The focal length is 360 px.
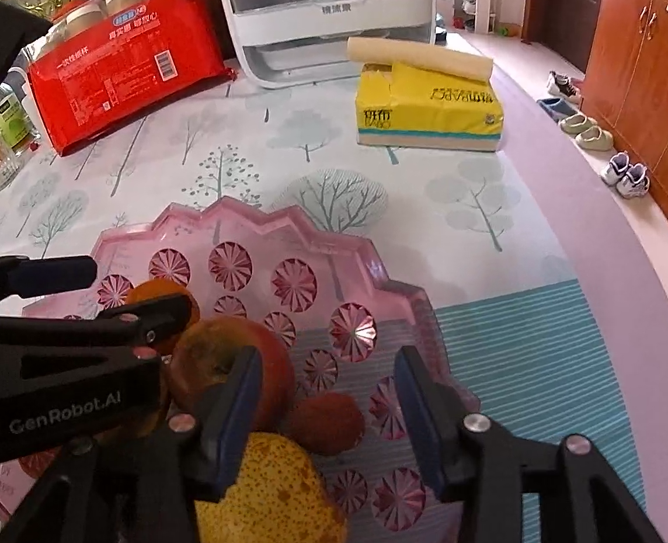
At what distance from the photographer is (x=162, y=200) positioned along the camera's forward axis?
317mm

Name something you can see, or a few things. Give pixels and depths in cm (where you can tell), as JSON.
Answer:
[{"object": "orange", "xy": [155, 291]}, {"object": "small red lychee", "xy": [329, 423], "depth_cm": 14.8}, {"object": "tray", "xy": [232, 210], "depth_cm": 20.0}]

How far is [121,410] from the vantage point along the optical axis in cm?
8.2

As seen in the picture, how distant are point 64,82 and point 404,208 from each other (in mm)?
488

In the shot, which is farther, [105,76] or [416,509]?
[105,76]

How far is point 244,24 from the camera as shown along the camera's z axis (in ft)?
1.060

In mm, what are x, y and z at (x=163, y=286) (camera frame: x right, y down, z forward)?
(-97, 9, 186)

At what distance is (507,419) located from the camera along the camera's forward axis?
0.179 m

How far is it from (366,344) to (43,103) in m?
0.551

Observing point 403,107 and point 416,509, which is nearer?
point 416,509

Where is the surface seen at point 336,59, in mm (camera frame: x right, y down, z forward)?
(4, -267, 395)

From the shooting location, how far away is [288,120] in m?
0.367

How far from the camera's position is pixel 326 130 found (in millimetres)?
348

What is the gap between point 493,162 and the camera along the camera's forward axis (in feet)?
0.978

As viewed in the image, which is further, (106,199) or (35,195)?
(35,195)

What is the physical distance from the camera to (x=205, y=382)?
14.9 centimetres

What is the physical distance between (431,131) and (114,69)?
0.423 meters

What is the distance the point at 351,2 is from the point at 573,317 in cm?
37.3
